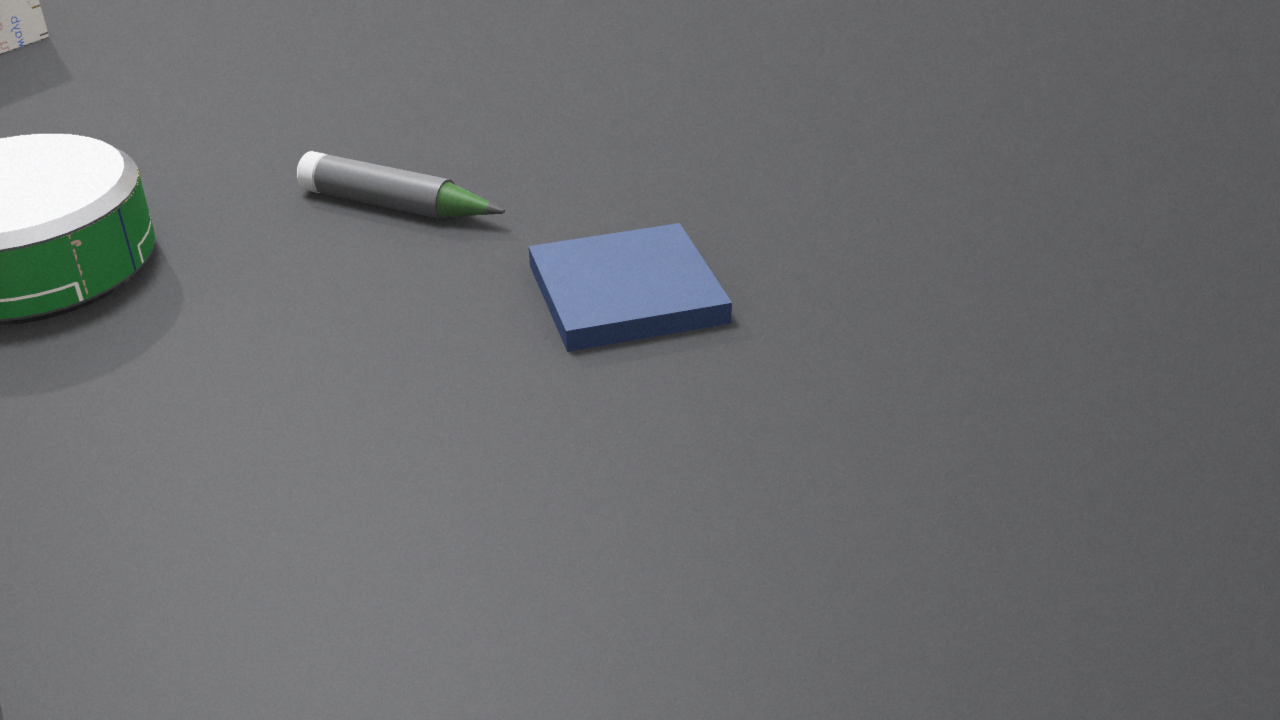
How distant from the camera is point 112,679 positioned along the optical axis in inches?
12.05

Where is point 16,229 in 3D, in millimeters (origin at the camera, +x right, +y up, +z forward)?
(-204, 43, 416)

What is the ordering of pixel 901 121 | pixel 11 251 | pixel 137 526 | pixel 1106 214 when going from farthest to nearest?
1. pixel 901 121
2. pixel 1106 214
3. pixel 11 251
4. pixel 137 526

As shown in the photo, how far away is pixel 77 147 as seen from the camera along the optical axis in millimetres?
466

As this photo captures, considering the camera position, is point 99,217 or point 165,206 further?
point 165,206

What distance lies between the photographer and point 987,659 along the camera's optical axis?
0.309 m

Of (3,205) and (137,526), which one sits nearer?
(137,526)

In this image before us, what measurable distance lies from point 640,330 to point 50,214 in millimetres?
201

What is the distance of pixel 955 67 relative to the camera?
0.609 metres

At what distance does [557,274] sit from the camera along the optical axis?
0.441m

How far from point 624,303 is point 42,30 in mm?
401

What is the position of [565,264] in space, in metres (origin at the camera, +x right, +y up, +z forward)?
(-0.026, 0.034, 0.446)

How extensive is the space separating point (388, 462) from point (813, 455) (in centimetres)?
12.5

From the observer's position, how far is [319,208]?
0.499 m

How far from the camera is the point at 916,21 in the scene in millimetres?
659

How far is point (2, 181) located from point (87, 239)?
1.77 inches

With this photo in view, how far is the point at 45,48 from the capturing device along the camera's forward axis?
0.640m

